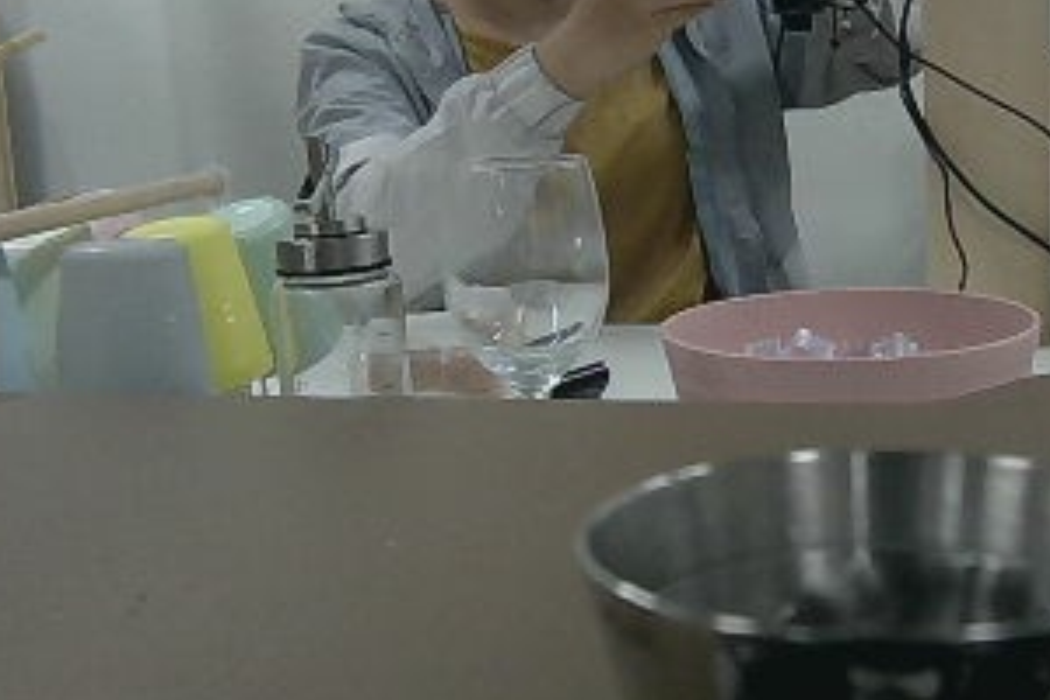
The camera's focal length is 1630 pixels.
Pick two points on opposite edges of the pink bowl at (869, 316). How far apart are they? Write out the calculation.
True span: about 18.1 cm
Opposite edges: (663, 344), (1034, 344)
Span in pixels = 1034 - 663 = 371 px
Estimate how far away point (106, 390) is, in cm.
75.2
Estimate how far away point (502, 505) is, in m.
0.526
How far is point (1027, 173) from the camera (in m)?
1.201
